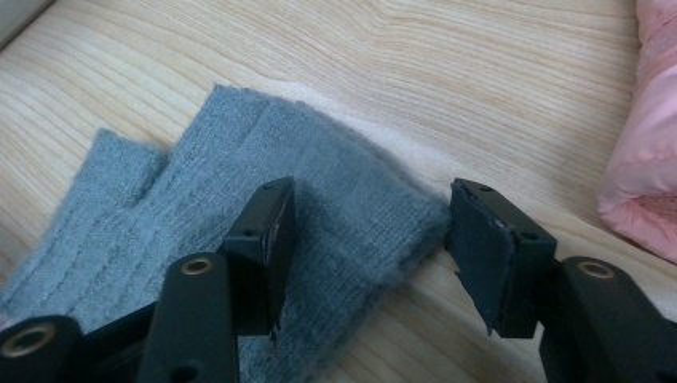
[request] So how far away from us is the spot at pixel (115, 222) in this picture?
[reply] 105 mm
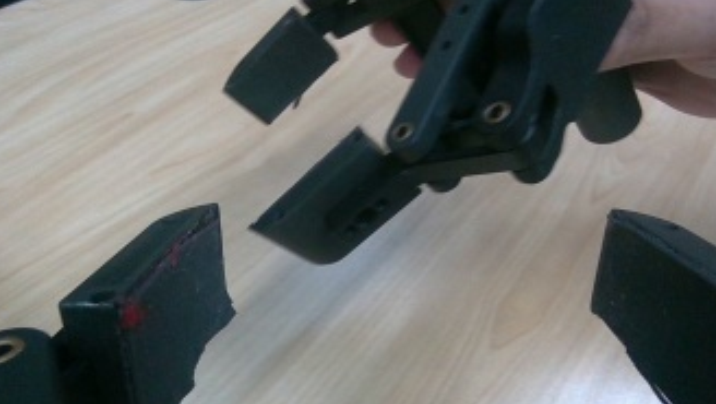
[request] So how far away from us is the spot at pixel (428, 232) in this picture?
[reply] 281 mm
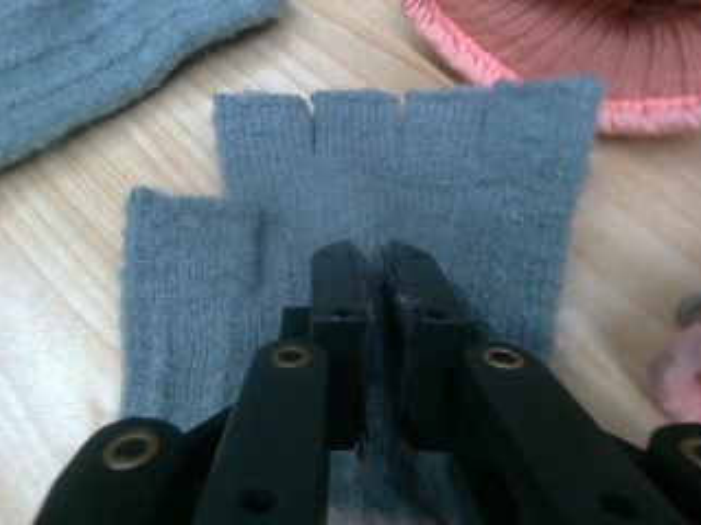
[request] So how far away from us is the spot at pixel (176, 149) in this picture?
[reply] 131 mm
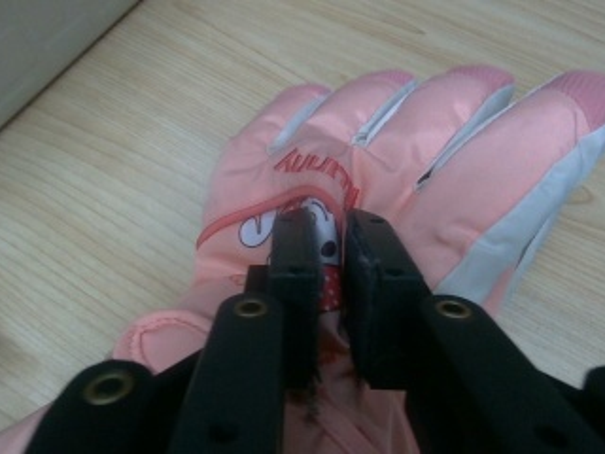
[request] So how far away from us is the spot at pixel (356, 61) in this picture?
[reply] 236 mm
